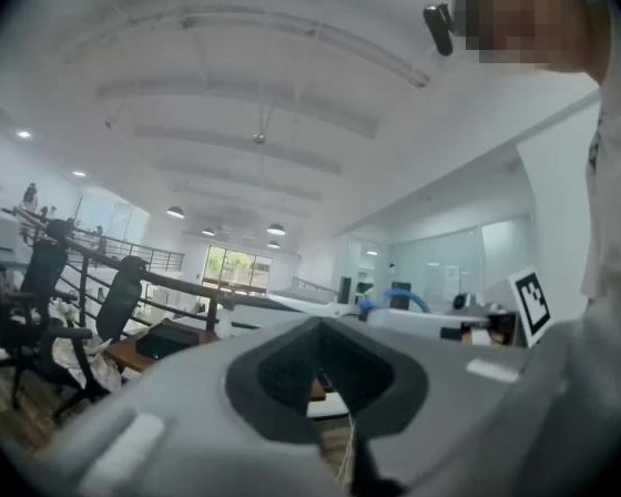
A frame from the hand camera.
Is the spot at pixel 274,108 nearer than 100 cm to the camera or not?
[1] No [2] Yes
[1]
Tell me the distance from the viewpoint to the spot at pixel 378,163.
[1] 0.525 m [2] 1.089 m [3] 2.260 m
[3]
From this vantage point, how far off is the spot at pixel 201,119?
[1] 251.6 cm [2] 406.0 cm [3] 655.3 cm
[1]
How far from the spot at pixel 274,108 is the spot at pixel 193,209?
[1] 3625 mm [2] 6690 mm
[2]
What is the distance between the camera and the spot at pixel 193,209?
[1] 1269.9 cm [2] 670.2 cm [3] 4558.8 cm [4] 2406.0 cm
[2]
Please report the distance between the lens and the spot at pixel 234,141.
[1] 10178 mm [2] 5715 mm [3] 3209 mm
[3]
